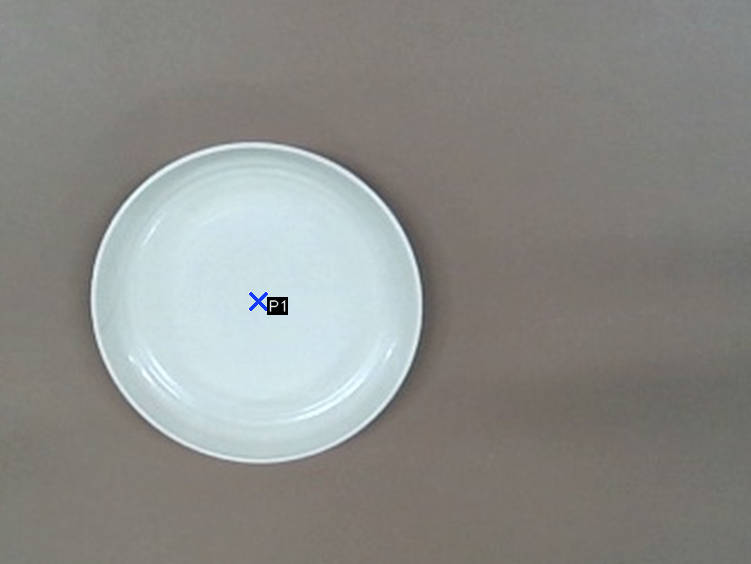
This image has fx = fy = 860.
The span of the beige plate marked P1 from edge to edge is 8 inches.
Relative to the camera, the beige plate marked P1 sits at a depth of 21 inches.
